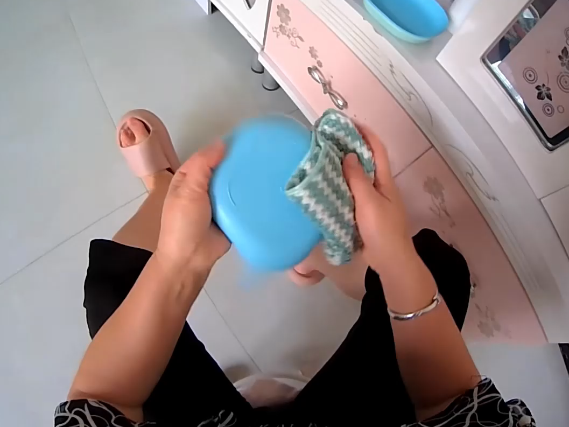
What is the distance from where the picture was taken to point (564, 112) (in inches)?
11.20

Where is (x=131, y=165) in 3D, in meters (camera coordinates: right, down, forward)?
(-0.303, -0.092, 0.604)

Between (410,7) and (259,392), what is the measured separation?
65.1 centimetres

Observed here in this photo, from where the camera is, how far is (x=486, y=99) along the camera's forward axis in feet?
1.300

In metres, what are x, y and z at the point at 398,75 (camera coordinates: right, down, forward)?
(0.174, -0.202, 0.443)

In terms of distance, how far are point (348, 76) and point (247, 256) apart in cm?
40.8

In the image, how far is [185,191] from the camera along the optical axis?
0.251 meters

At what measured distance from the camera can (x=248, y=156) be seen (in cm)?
26.5

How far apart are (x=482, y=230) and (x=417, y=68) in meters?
0.279

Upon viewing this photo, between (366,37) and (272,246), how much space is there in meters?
0.355

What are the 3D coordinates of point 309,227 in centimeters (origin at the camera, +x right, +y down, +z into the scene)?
(2.2, 1.2, 28.6)

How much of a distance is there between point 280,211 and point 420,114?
1.013 feet

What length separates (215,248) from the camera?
277 mm

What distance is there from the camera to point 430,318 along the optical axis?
0.272 meters

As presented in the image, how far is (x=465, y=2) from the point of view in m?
0.358

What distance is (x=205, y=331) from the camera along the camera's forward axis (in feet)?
2.254

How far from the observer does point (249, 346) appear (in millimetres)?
681

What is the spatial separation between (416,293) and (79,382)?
1.065 feet
